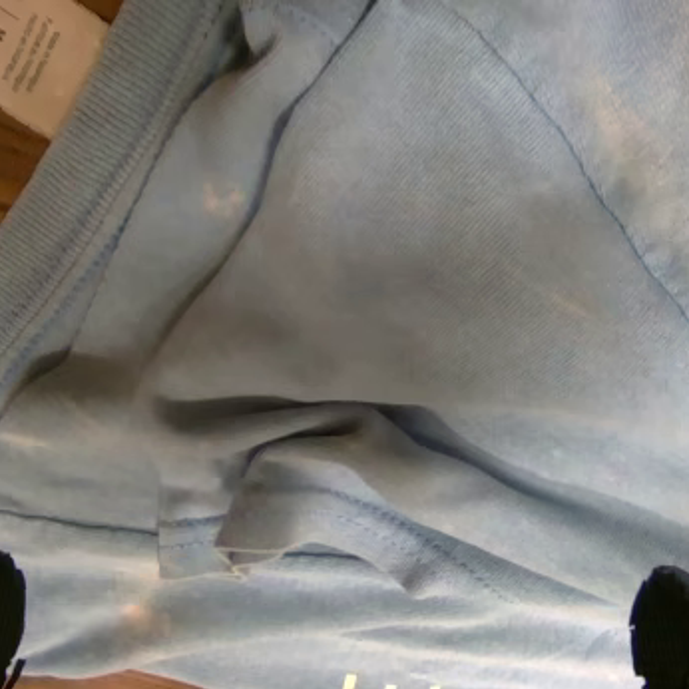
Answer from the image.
Since the white label at pixel <26, 52> won't move, the cloth at pixel <447, 321> must go to the left in the image to meet it.
Vertical direction in the photo, the white label at pixel <26, 52> to the cloth at pixel <447, 321>: down.
